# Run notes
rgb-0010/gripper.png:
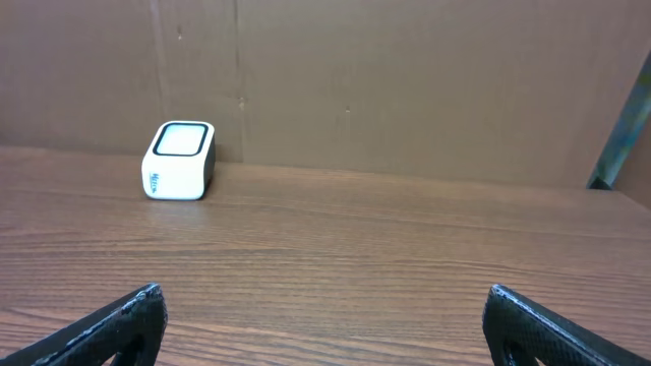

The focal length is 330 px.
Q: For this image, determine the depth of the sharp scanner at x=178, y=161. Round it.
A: 48 cm.
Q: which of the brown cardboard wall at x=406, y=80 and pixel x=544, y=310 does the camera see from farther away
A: The brown cardboard wall at x=406, y=80.
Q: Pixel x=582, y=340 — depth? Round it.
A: 6 cm.
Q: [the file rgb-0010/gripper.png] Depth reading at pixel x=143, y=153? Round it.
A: 65 cm.
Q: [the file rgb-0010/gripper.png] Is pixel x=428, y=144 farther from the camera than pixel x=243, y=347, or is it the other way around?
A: Pixel x=428, y=144.
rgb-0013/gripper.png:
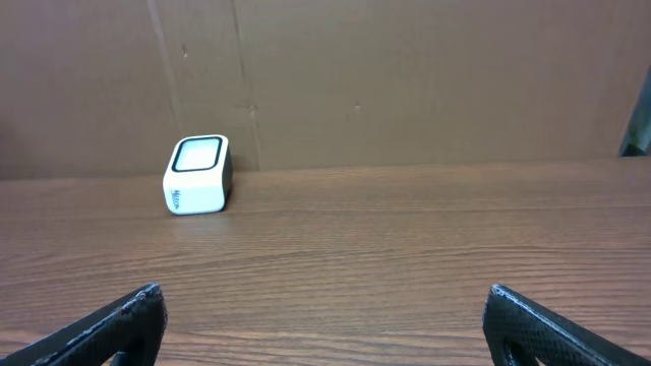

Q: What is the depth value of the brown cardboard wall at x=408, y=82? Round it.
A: 56 cm.
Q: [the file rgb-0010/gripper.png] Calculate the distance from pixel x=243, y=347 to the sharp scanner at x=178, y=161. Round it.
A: 30 cm.
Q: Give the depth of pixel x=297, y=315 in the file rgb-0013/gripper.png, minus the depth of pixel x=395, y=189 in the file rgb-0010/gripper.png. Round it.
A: -26 cm.
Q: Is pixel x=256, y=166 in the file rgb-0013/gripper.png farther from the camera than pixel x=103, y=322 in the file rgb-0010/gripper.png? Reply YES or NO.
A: YES.
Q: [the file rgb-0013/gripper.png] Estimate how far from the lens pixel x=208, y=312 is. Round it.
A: 33 cm.
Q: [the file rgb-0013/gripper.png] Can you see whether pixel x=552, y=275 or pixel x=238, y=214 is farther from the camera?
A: Pixel x=238, y=214.
